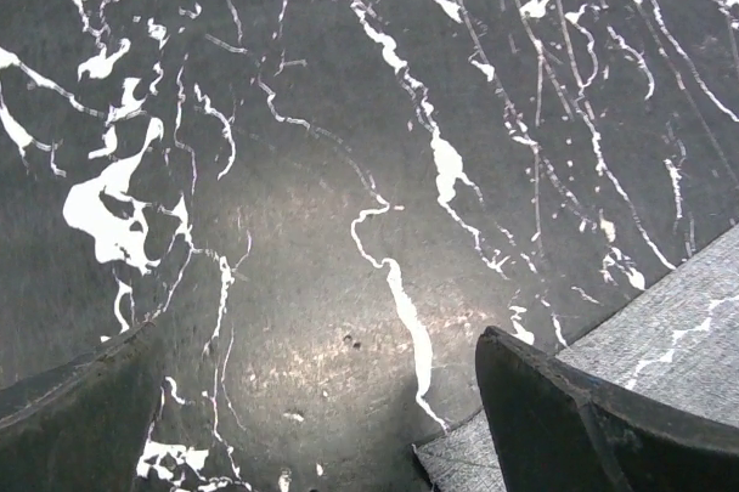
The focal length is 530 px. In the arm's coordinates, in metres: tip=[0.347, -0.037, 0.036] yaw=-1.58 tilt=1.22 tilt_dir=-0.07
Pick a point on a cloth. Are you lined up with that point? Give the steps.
Cloth: pixel (728, 344)
Going straight down, the gripper lands at: (307, 352)
Error right in the picture ≈ 0.155 m
Error up in the picture ≈ 0.006 m
Picture right, in the arm's axes = (cos(yaw), sin(yaw)) = (cos(-1.58), sin(-1.58)) = (-0.009, -1.000)
Picture up, in the arm's axes = (-sin(yaw), cos(yaw)) = (1.000, -0.009)
Move = error right · picture right + error up · picture up = 0.155 · (-0.009, -1.000) + 0.006 · (1.000, -0.009) = (0.005, -0.155) m
New position = tip + move = (0.347, -0.037) + (0.005, -0.155) = (0.352, -0.192) m
Distance to move = √(0.005² + (-0.155)²) = 0.155 m
Lined up (within 0.02 m)? 0.155 ≥ 0.02, so no
